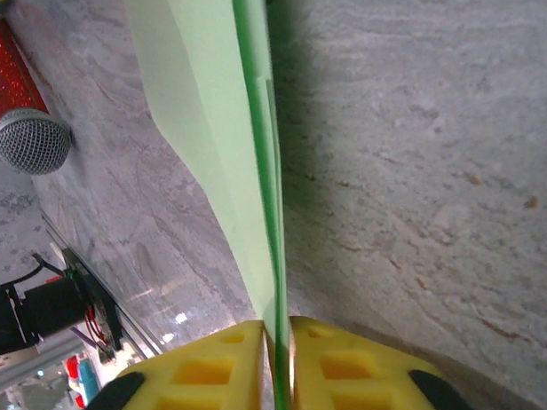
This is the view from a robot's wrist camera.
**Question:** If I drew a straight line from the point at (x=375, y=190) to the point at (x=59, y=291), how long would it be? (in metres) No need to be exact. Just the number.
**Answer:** 0.44

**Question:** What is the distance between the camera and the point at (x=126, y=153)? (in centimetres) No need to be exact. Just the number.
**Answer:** 19

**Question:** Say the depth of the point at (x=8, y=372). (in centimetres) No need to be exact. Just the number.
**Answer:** 58

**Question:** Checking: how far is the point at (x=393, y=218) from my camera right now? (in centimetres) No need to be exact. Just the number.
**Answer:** 8

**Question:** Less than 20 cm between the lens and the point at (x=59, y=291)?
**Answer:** No.

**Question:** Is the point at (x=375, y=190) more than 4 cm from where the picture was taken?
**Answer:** Yes.

